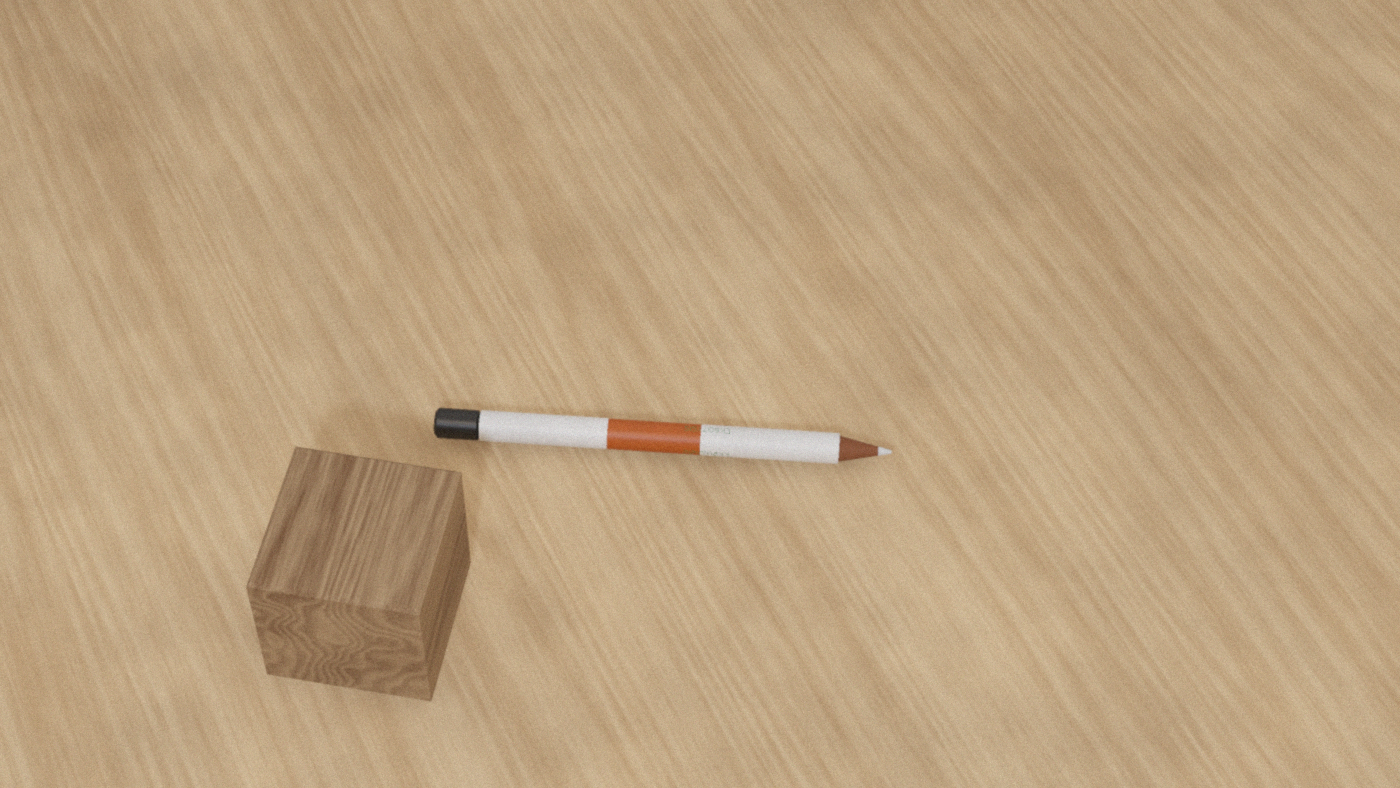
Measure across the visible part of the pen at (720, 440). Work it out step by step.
Real size ≈ 14.4 cm
Endpoints: (434, 422), (891, 452)
Apparent size = √((891 − 434)² + (452 − 422)²) = 458 px
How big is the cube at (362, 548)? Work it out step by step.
Real size ≈ 6.7 cm
Endpoints: (340, 685), (377, 459)
Apparent size = √((377 − 340)² + (685 − 459)²) = 229 px
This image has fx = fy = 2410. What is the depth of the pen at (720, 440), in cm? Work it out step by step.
Depth = focal length × real size / apparent size = 2410 × 14.4 / 458 = 75.8 cm
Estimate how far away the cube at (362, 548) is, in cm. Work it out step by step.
Depth = focal length × real size / apparent size = 2410 × 6.7 / 229 = 70.5 cm
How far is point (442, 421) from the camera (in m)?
0.759
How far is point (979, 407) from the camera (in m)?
0.778
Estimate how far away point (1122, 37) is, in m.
0.883
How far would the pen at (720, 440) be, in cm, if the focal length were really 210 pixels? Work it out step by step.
Depth = focal length × real size / apparent size = 210 × 14.4 / 458 = 6.6 cm
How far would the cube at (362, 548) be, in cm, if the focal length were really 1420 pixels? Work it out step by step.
Depth = focal length × real size / apparent size = 1420 × 6.7 / 229 = 41.5 cm
